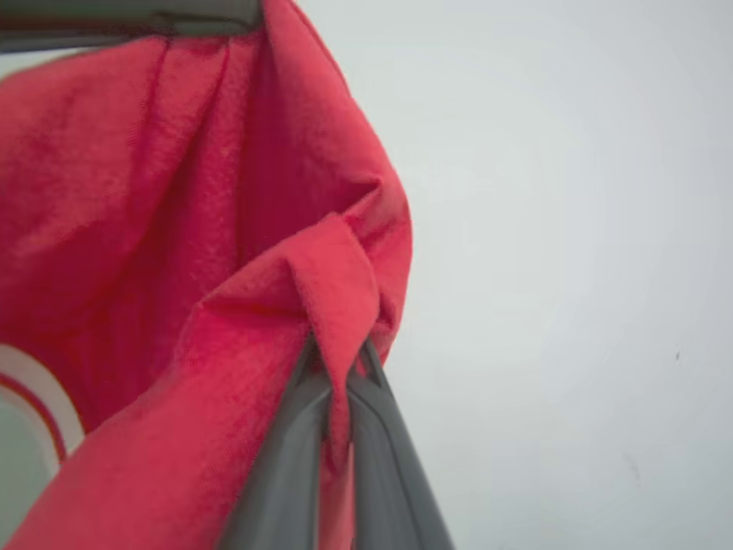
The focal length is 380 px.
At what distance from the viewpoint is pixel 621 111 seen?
52.5 cm

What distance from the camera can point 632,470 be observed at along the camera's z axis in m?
0.511

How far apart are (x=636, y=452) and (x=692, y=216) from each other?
324 millimetres

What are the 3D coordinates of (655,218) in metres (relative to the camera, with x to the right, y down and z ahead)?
(0.380, -0.075, 0.511)

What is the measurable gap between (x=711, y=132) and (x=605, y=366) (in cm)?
31.6

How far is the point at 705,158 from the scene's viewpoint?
0.481m

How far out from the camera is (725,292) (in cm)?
48.3

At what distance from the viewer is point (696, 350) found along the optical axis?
0.499 metres

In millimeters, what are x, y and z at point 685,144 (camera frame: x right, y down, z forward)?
(404, -165, 495)

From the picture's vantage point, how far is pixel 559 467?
51.6 cm

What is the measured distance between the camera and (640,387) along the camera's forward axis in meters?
0.514

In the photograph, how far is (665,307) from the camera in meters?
0.511

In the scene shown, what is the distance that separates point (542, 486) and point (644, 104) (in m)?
0.535

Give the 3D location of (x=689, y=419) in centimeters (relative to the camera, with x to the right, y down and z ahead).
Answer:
(43.4, 19.4, 49.8)

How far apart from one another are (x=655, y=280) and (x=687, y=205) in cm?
10.2

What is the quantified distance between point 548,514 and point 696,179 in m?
0.487

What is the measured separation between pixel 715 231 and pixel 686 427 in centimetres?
26.1

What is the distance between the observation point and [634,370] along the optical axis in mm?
516
